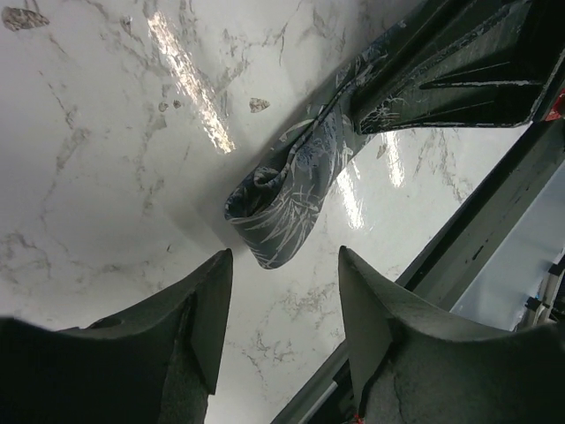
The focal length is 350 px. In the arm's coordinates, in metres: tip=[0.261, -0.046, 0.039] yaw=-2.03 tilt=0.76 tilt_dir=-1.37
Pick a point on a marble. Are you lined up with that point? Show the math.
Marble: at (132, 130)
Spot straight below the gripper: (270, 247)
Error right in the picture: about -0.044 m
Error up in the picture: about 0.054 m
Picture right, in the arm's axes = (cos(yaw), sin(yaw)) = (cos(-2.03), sin(-2.03)) = (-0.443, -0.896)
Picture up, in the arm's axes = (-sin(yaw), cos(yaw)) = (0.896, -0.443)
Move = error right * picture right + error up * picture up = -0.044 * (-0.443, -0.896) + 0.054 * (0.896, -0.443) = (0.068, 0.016) m
Goal = tip + move = (0.261, -0.046) + (0.068, 0.016) = (0.329, -0.030) m
Distance to move = sqrt(0.068^2 + 0.016^2) = 0.070 m
Lined up (within 0.02 m)? 0.070 >= 0.02, so no
